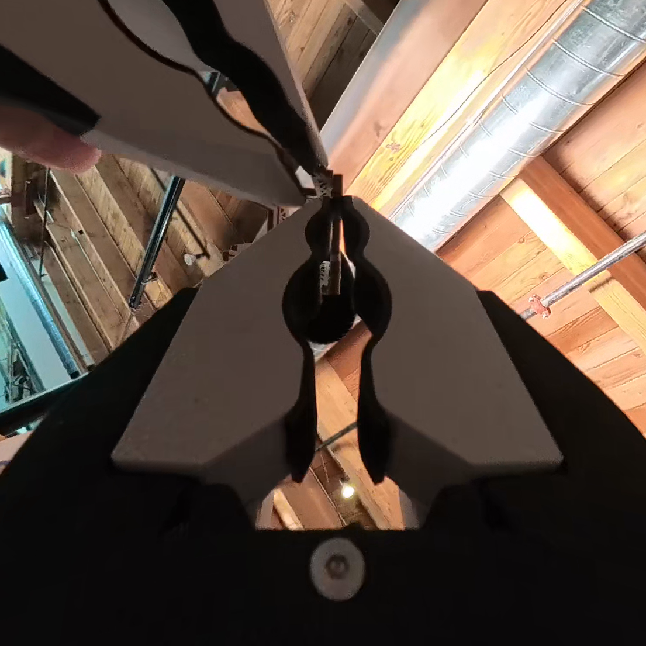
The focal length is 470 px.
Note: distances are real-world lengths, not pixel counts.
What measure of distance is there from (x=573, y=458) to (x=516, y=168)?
6.041 ft

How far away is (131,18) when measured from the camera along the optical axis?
0.119 m

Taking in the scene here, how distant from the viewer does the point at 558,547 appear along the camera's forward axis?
0.059 meters

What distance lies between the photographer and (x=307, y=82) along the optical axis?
3076 millimetres

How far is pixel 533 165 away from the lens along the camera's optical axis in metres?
2.121

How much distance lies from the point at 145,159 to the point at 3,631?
8.7cm

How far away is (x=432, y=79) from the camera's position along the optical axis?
1896mm

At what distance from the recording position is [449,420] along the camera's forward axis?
0.072 meters

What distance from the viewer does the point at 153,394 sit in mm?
77

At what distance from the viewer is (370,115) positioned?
2180 mm

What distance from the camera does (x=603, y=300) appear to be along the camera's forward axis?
6.542ft

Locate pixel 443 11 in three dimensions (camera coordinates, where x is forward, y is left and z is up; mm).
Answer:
(1684, -489, 1265)

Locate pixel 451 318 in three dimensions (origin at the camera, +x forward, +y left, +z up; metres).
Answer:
(0.088, -0.024, 0.002)

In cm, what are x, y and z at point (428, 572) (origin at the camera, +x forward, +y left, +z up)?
(5.5, -1.1, -2.5)
